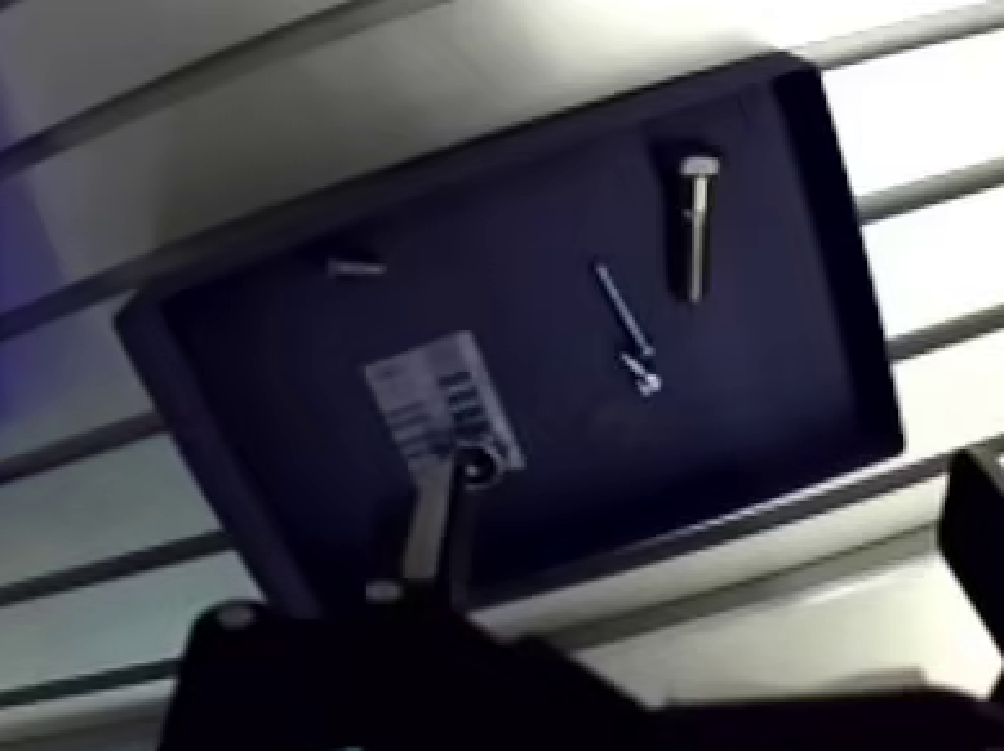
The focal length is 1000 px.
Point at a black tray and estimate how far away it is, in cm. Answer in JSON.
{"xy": [486, 220], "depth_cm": 28.5}
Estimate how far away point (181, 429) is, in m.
0.28
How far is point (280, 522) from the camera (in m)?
0.31
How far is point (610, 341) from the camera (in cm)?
30.1
